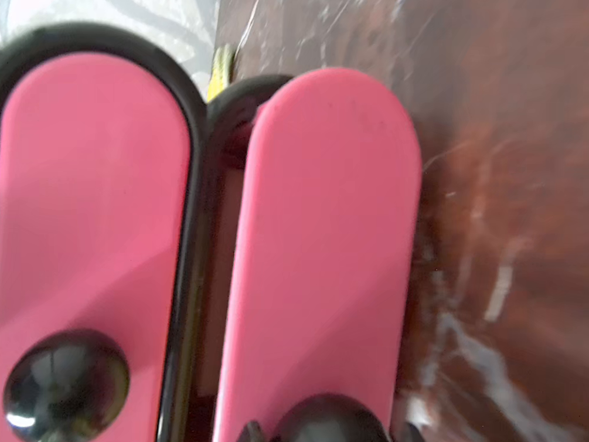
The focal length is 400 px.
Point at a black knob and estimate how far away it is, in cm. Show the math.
Pixel: (67, 382)
Endpoints: (28, 351), (105, 428)
Span in the image = sqrt((105 - 28)^2 + (428 - 351)^2) = 109 px
Physical span ≈ 2.8 cm
Depth = focal length * physical span / span in the image = 400 * 2.8 / 109 = 10.3 cm
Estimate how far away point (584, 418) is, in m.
0.077
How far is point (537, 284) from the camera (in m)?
0.088
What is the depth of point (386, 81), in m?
0.154
